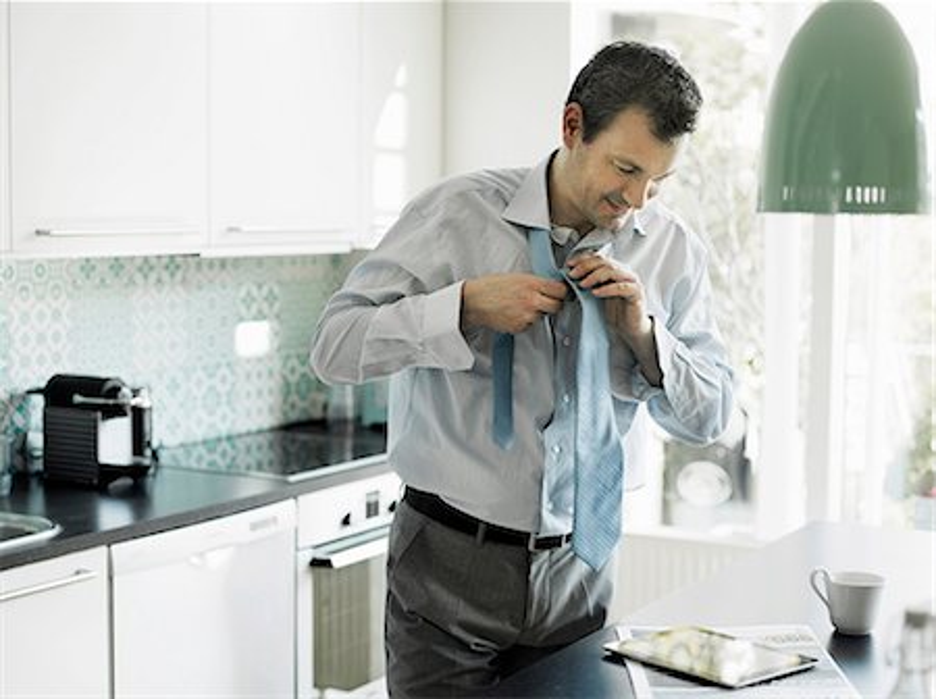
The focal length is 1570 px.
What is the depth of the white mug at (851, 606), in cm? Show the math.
Edge pixels: (809, 583), (884, 583)
Physical span ≈ 10.8 cm
Span in the image = 884 - 809 = 75 px
Distance = focal length · physical span / span in the image = 1570 · 10.8 / 75 = 226.1 cm
